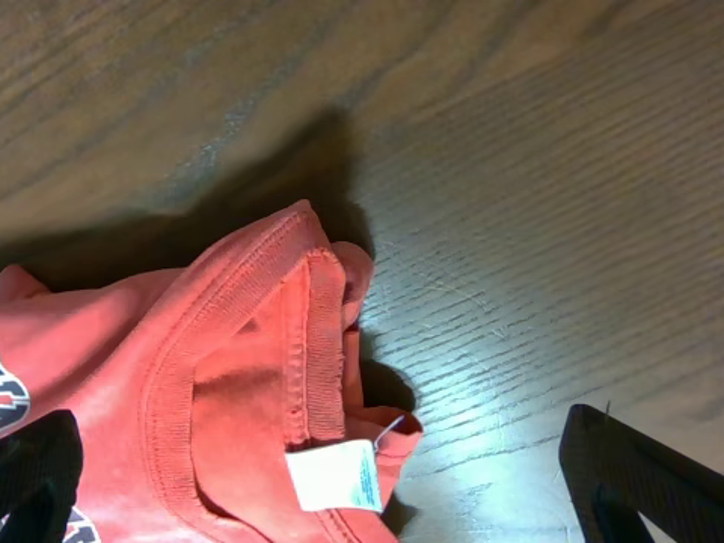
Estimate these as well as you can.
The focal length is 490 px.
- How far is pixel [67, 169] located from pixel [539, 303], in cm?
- 20.9 cm.
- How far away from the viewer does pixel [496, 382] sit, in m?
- 0.232 m.
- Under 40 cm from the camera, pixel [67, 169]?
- Yes.
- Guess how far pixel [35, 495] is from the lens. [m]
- 0.077 m.
